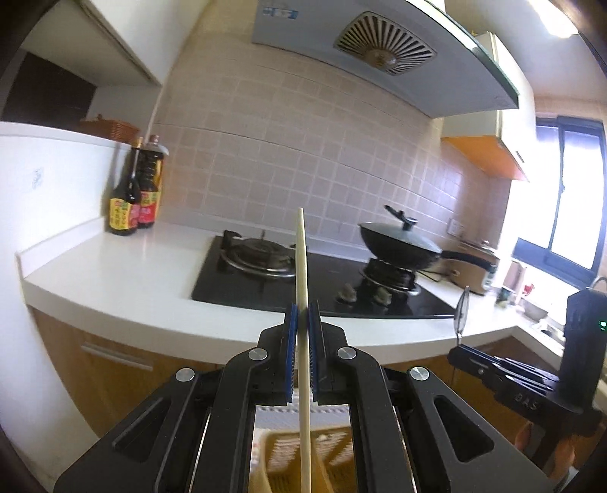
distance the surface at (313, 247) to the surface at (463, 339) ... 62.9 cm
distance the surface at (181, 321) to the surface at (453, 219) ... 133.1 cm
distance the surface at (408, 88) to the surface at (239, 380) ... 111.9 cm
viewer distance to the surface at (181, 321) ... 28.9 cm
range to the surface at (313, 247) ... 91.5 cm
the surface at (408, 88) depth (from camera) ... 75.2 cm
